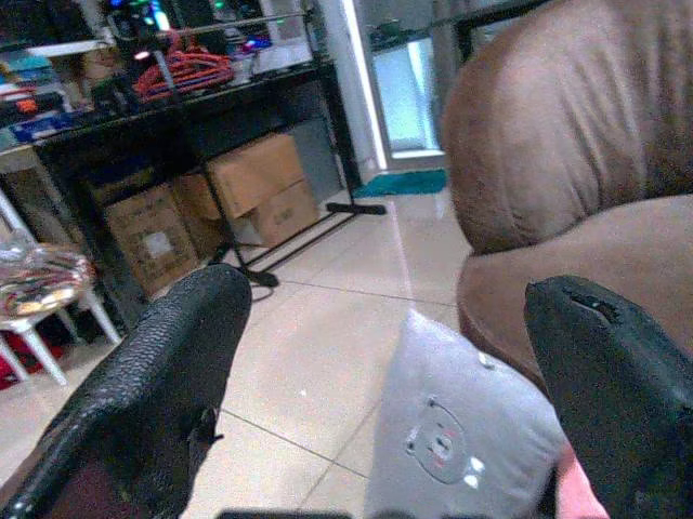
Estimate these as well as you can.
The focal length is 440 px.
The spot at pixel <495, 344> vs the grey pillow at <456, 434>: is the first one nearer the camera?
[A] No
[B] Yes
A
What's the camera's distance to the spot at pixel <646, 69>?
[A] 144 cm
[B] 307 cm
[C] 68 cm
C
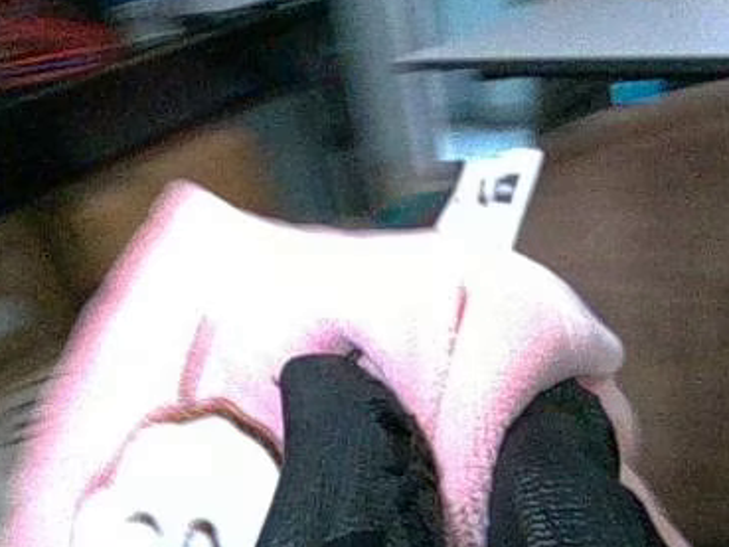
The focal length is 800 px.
The spot at pixel <129, 403> vs the spot at pixel <625, 524>: is the first one nearer the camera?
[A] Yes
[B] No
B
What's the camera's distance to the spot at pixel <313, 449>?
[A] 5 cm
[B] 7 cm
[C] 11 cm
[D] 17 cm
B
